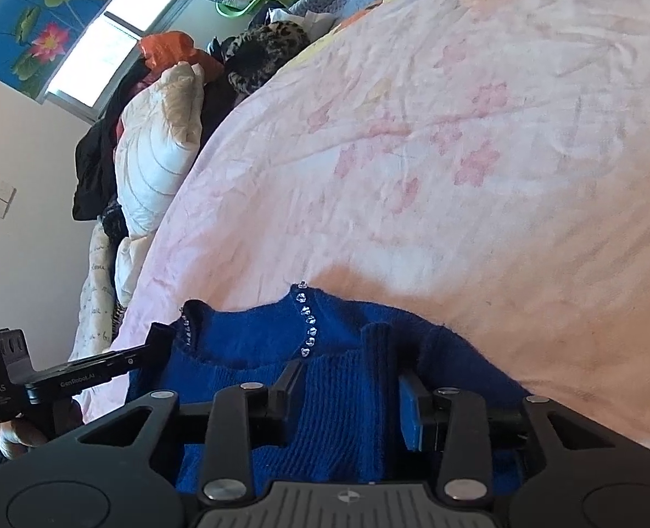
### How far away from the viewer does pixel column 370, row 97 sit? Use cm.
Roughly 28.4 centimetres.

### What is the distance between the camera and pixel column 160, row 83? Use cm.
The depth is 69.1 centimetres.

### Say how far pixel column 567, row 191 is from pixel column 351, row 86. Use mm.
About 231 millimetres, straight-line.

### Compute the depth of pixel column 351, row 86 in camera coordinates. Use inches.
Its depth is about 12.5 inches.

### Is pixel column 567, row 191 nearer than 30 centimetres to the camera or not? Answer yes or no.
yes

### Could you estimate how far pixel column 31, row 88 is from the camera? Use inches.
62.4 inches, roughly.

